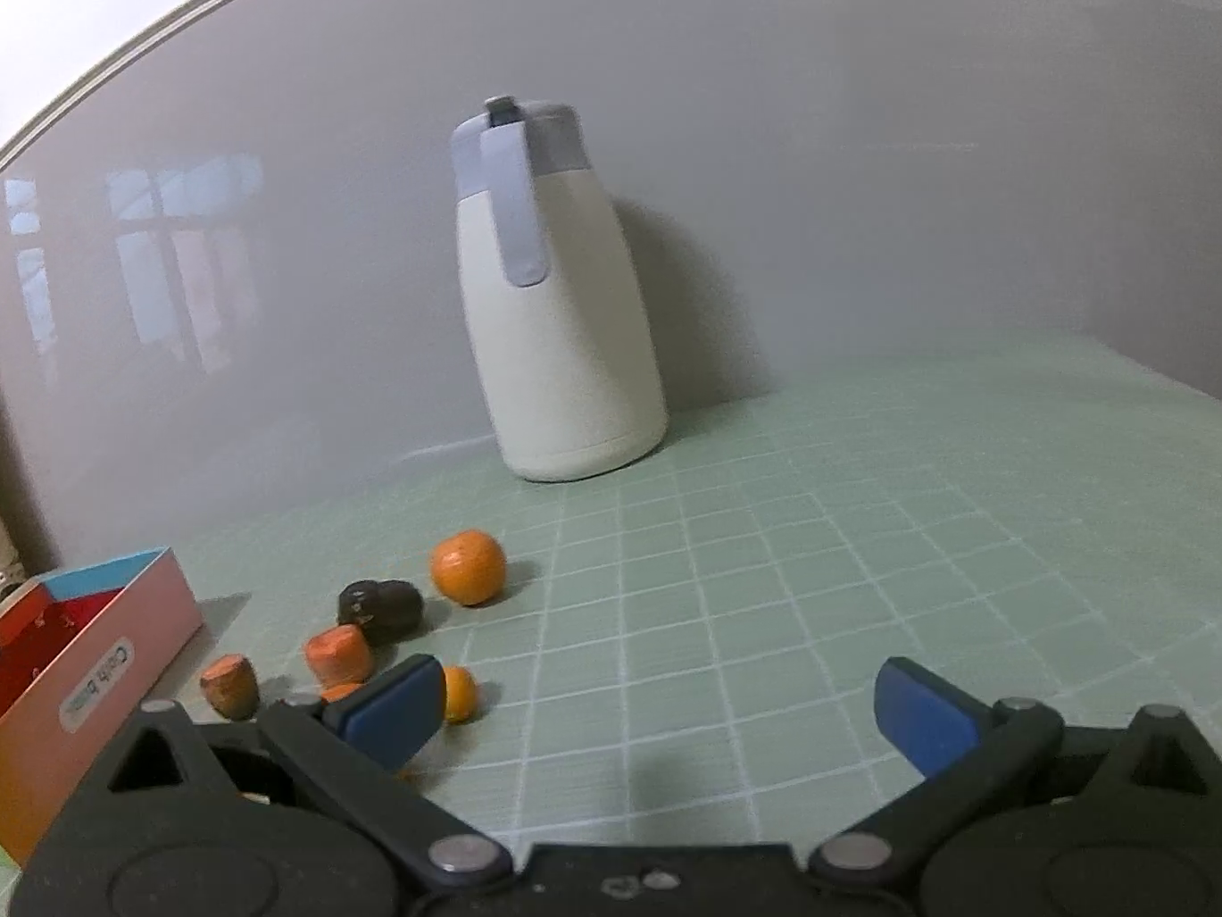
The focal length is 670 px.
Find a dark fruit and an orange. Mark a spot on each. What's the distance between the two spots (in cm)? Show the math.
Dark fruit: pixel (388, 609), depth ≈ 29.2 cm
Orange: pixel (467, 565), depth ≈ 30.8 cm
Gap in the image plane ≈ 4.0 cm
Depth gap = 30.8 - 29.2 = 1.6 cm
Total distance = √(gap in the image plane² + depth gap²) = √(4.0² + 1.6²) = 4.3 cm
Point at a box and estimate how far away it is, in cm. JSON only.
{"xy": [100, 629], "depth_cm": 25.9}
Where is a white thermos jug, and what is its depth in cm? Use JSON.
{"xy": [556, 319], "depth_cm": 40.8}
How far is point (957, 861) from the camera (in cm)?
5.2
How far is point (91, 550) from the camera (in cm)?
60.2
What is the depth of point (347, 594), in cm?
28.7
